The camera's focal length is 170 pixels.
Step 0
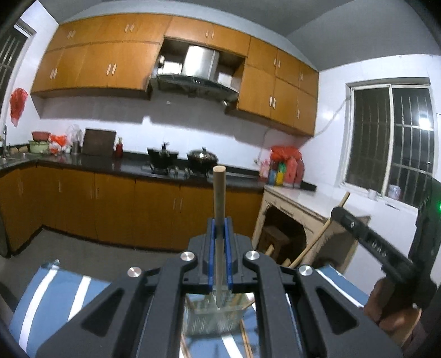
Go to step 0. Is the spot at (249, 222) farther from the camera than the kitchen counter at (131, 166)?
Yes.
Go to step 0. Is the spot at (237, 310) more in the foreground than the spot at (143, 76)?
Yes.
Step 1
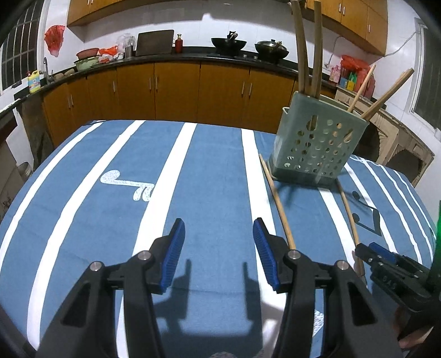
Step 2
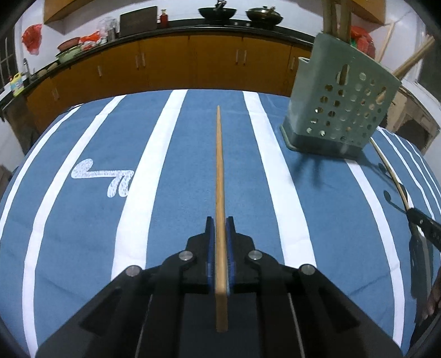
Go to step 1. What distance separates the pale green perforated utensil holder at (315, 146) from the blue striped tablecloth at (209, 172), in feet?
0.6
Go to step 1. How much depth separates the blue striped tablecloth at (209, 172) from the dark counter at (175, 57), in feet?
2.6
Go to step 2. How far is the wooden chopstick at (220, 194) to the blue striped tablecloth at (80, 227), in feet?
0.4
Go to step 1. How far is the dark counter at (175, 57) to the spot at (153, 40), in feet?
2.4
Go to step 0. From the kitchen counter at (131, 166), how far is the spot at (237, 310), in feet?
5.0
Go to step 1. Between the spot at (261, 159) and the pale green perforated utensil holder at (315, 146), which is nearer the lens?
pale green perforated utensil holder at (315, 146)
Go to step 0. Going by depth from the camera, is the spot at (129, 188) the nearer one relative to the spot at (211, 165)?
Yes.
